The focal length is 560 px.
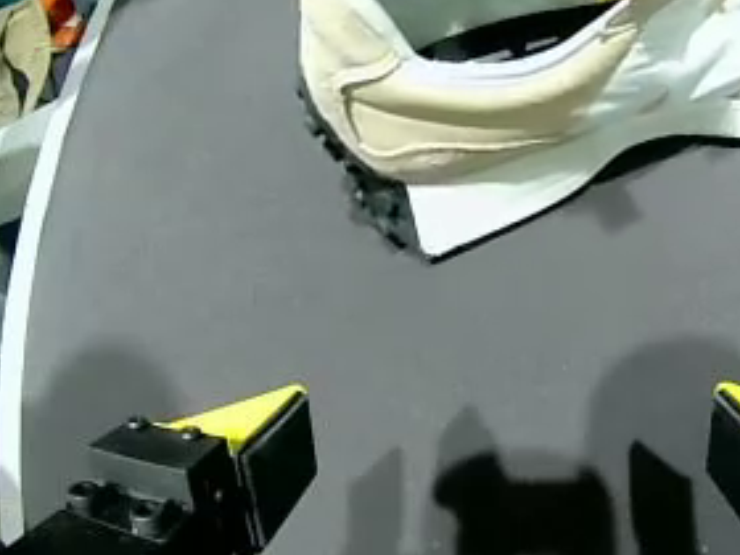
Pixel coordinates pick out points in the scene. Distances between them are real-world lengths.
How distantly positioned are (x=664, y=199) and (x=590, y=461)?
0.112 m

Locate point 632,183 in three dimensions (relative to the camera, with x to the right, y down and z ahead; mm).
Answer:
(110, -39, 215)

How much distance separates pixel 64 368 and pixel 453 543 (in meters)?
0.235

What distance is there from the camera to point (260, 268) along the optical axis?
0.870 feet

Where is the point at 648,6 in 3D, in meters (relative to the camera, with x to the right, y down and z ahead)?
(0.086, -0.086, 0.146)

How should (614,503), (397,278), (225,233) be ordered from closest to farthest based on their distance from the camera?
(614,503), (397,278), (225,233)

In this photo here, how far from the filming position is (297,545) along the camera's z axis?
215 mm

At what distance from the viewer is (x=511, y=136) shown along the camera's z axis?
0.587 ft

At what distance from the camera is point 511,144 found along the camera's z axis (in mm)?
185

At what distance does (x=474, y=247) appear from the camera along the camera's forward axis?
23.1 centimetres

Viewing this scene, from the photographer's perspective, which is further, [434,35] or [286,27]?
[286,27]

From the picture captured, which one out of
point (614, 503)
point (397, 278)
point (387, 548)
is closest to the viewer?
point (614, 503)

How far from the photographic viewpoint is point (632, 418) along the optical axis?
0.186 meters

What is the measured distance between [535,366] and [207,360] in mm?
150

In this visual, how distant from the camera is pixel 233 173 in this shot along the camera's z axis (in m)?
0.293

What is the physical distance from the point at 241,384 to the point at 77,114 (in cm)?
26.9

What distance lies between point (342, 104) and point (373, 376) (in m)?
0.110

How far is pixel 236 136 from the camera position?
0.303 metres

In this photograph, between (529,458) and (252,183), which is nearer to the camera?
(529,458)

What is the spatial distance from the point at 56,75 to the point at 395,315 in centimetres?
185.6

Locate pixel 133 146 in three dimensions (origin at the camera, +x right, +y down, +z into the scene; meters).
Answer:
(-0.157, -0.077, 0.335)

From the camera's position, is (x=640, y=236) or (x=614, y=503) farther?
(x=640, y=236)

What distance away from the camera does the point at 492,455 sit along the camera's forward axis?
20.0cm
